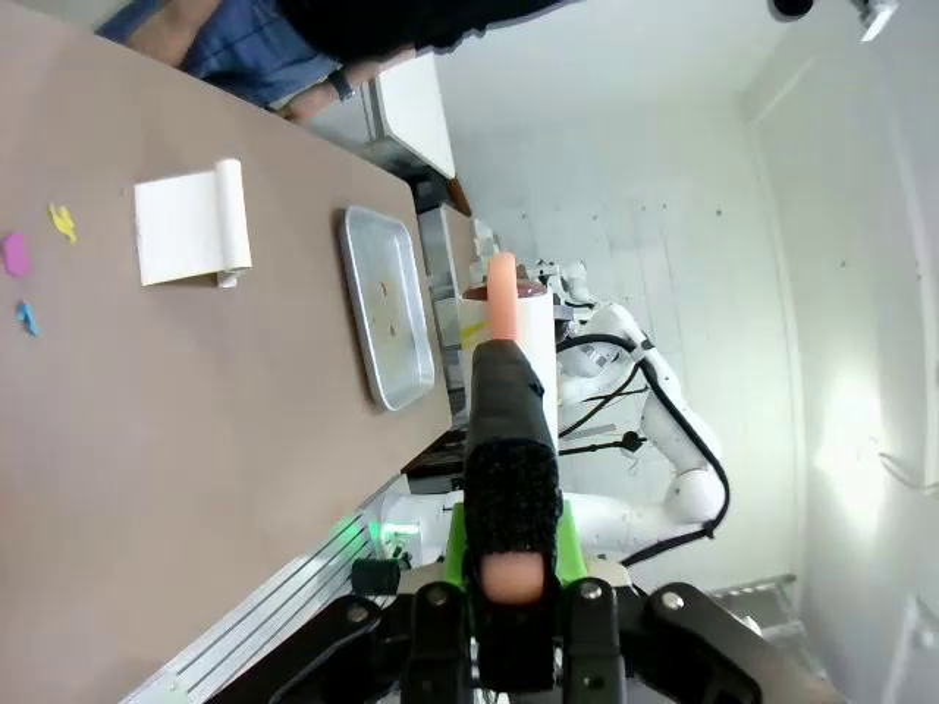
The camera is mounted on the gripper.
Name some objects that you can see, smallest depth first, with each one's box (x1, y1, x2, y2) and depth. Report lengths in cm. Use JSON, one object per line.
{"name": "blue clip", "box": [16, 301, 40, 336], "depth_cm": 30.4}
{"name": "yellow clip", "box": [48, 204, 76, 245], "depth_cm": 34.5}
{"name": "white paper roll", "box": [216, 158, 252, 287], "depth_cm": 45.6}
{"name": "metal tray", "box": [340, 207, 434, 411], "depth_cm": 101.0}

